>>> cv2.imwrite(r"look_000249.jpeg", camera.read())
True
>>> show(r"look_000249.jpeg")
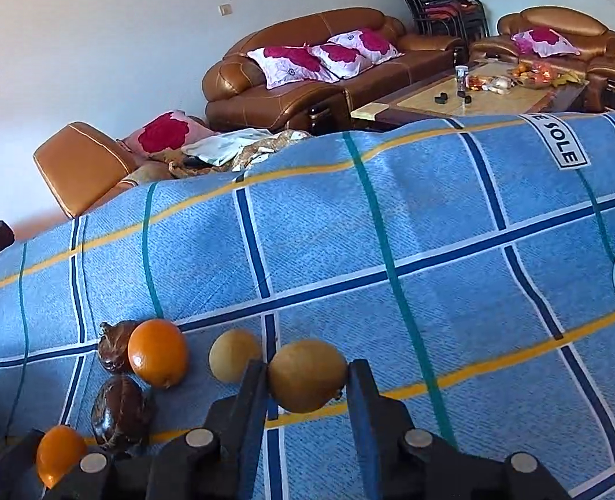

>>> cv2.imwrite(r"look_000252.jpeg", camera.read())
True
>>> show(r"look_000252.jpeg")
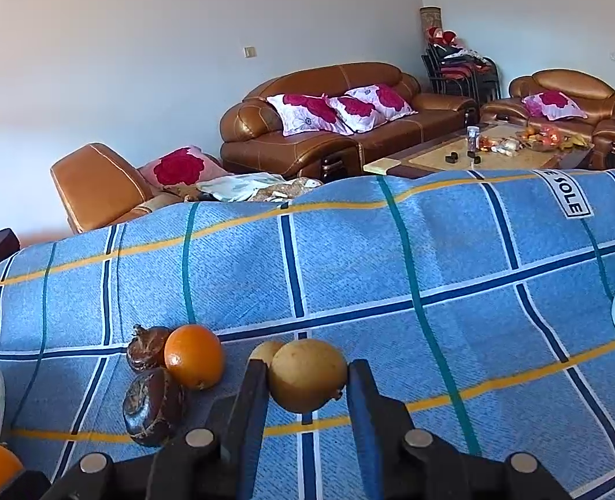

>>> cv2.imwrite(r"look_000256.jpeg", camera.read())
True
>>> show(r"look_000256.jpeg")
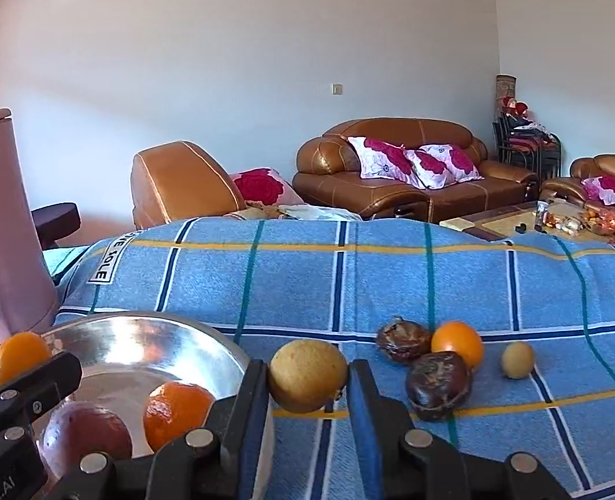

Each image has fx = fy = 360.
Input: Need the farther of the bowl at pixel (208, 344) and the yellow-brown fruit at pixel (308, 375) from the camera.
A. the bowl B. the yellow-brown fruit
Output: A.
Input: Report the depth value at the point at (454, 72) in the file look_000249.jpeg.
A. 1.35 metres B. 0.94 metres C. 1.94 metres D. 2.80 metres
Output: C.
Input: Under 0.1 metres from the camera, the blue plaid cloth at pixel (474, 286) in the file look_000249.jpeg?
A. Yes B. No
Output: B.
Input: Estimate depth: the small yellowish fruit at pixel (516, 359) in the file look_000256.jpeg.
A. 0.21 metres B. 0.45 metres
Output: A.
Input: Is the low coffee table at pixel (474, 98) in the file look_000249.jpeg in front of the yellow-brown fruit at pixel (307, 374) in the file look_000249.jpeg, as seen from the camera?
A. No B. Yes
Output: A.
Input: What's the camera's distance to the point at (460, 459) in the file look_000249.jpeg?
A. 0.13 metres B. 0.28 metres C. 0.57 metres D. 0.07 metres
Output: D.
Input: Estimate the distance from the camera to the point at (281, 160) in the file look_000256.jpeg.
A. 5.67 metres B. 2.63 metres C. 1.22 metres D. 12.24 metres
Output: B.
